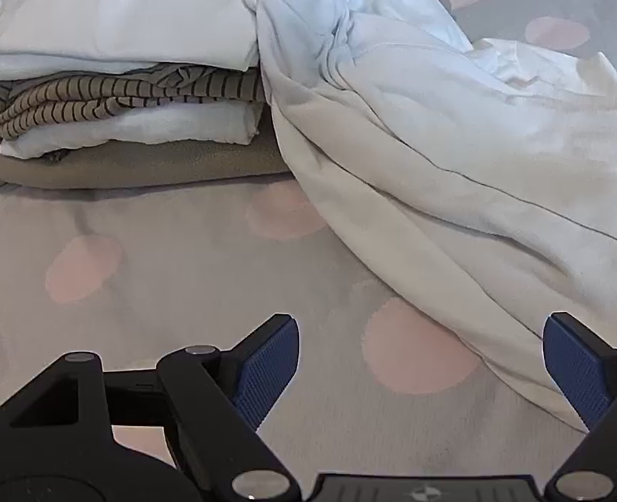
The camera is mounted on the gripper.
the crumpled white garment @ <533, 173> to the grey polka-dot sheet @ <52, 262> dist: 15in
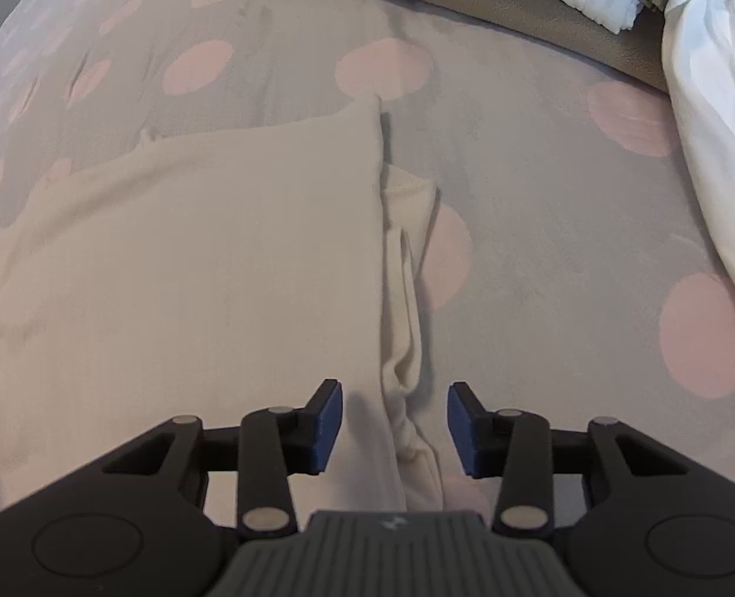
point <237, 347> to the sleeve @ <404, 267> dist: 4in
